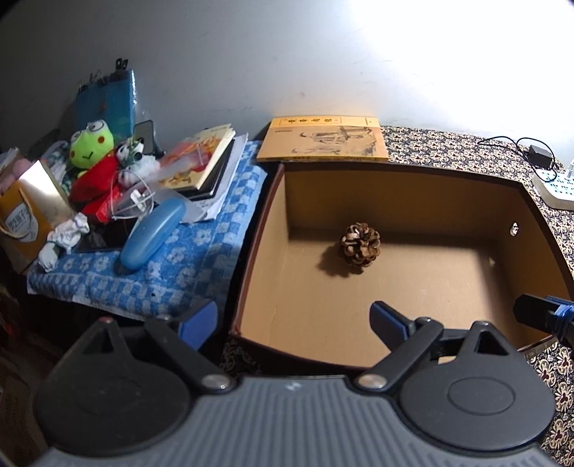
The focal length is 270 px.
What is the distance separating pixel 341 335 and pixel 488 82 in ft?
2.081

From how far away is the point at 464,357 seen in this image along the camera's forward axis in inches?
2.47

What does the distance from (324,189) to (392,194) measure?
0.082 meters

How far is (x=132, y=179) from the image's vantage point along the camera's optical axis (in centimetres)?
47.3

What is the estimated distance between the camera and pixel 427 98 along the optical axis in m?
0.497

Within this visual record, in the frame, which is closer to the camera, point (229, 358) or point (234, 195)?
point (229, 358)

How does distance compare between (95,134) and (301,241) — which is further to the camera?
(95,134)

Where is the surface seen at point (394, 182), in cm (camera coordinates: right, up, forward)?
(11.4, 6.5, 28.8)

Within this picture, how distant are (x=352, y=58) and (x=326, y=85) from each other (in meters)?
0.089

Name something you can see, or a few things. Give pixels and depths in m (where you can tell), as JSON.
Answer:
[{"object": "gold bag", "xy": [30, 208]}, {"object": "brown pine cone", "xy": [360, 244], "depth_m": 0.299}, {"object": "open cardboard box", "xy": [395, 186], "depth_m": 0.293}, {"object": "blue glasses case", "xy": [153, 234]}, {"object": "frog plush", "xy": [91, 142], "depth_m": 0.464}, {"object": "yellow book", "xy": [324, 140], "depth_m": 0.508}]

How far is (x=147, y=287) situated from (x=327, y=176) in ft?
0.967

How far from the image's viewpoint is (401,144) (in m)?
0.508

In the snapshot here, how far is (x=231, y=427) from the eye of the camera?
0.144ft

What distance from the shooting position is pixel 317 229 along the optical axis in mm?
359

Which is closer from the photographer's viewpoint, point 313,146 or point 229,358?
point 229,358

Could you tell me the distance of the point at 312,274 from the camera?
0.317 metres

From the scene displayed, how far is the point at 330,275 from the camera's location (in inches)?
12.35

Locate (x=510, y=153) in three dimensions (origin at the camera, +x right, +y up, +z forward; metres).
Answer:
(0.528, 0.210, 0.473)
